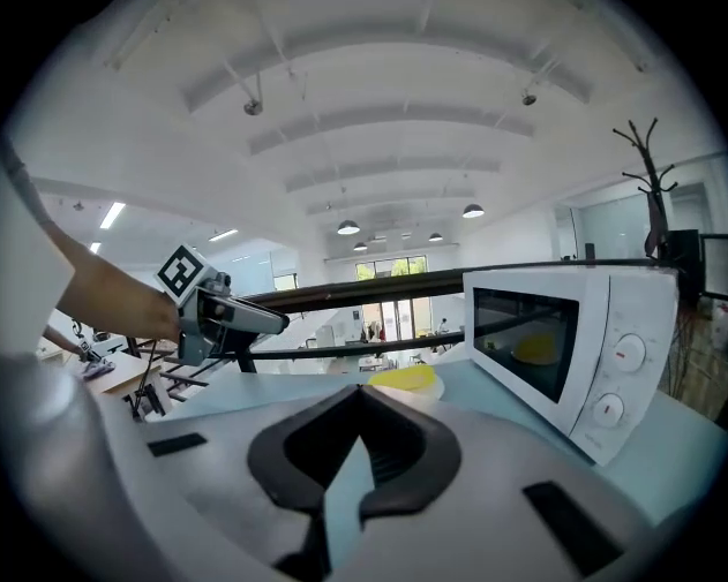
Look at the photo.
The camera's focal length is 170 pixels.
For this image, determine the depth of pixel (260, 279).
About 194.4 inches.
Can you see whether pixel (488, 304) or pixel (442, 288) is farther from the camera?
Pixel (442, 288).
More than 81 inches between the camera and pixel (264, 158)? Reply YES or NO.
YES.
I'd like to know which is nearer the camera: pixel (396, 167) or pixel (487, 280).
Pixel (487, 280).
